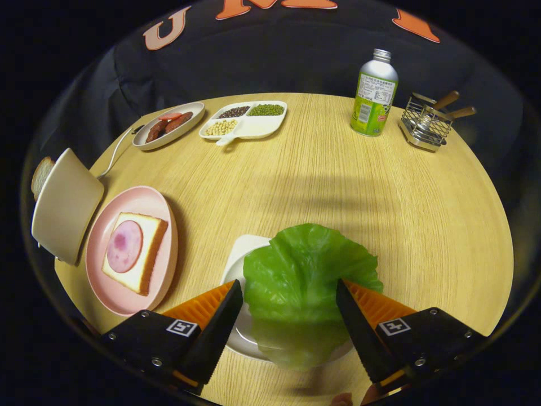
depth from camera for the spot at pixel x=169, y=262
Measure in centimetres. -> About 16.3 cm
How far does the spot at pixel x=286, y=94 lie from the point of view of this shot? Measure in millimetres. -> About 418 mm
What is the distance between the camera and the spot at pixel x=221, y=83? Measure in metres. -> About 0.543 m
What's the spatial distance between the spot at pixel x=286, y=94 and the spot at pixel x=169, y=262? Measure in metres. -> About 0.499 m
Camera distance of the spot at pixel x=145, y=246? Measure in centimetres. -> About 18.4 cm
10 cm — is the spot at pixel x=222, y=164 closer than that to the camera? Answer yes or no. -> No
